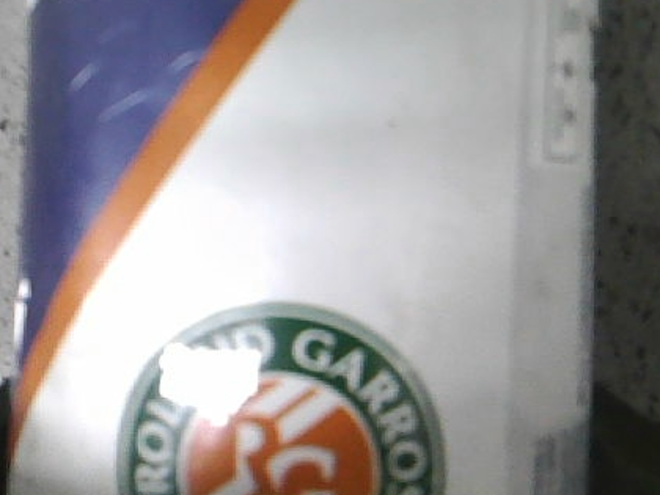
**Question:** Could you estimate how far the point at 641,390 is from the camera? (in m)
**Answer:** 0.147 m

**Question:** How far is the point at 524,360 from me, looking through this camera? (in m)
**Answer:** 0.078 m

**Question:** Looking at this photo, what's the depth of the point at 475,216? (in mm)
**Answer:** 74 mm

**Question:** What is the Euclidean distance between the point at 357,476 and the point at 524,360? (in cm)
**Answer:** 1.9 cm

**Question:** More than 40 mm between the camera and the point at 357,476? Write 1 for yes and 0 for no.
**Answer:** 1

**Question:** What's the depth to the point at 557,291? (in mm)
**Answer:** 80 mm

